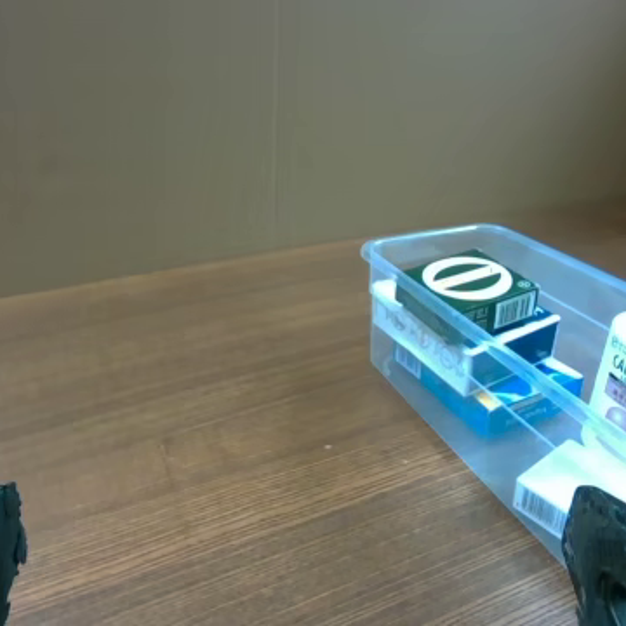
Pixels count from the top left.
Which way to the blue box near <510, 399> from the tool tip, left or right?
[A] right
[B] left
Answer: A
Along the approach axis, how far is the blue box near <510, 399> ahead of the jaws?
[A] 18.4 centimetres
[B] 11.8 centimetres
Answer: A
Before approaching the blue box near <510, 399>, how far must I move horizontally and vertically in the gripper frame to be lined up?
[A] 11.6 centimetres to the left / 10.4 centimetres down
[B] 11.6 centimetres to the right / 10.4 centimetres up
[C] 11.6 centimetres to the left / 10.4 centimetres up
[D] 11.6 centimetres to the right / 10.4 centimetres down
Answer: D
